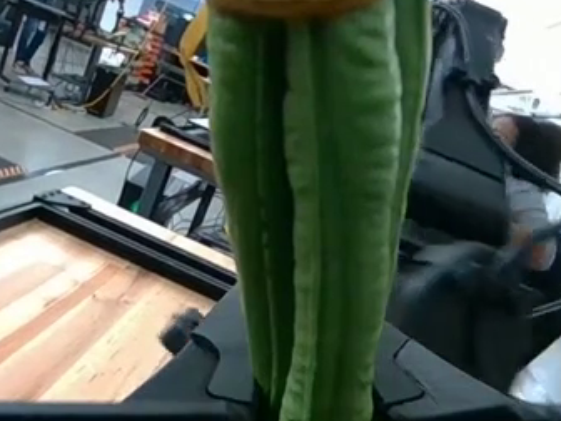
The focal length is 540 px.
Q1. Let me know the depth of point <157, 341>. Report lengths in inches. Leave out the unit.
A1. 20.8

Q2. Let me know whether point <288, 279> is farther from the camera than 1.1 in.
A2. Yes.

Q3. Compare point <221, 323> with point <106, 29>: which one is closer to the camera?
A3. point <221, 323>

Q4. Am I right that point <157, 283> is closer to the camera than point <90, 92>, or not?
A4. Yes.

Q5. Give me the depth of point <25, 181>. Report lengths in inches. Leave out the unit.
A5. 125.8

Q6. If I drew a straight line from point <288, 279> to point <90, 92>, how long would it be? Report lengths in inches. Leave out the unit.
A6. 225.3

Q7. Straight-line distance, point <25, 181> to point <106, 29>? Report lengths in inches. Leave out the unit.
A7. 96.3

